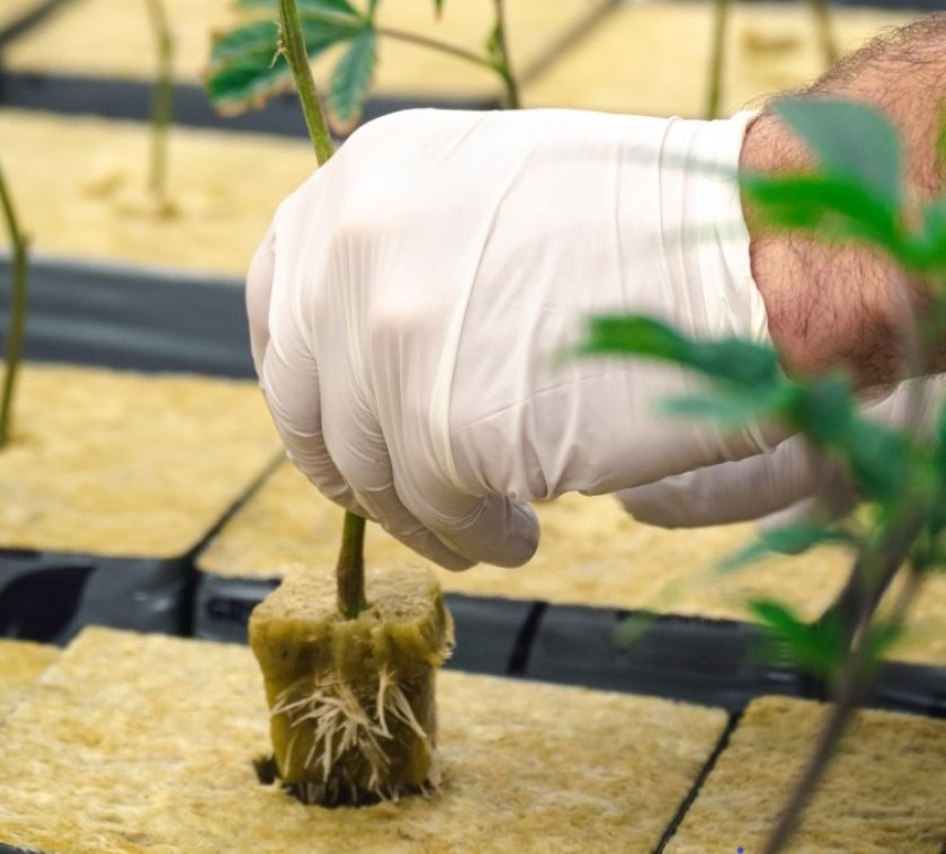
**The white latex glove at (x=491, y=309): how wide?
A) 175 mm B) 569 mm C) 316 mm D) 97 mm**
D) 97 mm

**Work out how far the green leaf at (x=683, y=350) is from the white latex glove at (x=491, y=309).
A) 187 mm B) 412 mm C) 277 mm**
A) 187 mm

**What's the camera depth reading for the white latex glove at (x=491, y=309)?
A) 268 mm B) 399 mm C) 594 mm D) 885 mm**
C) 594 mm

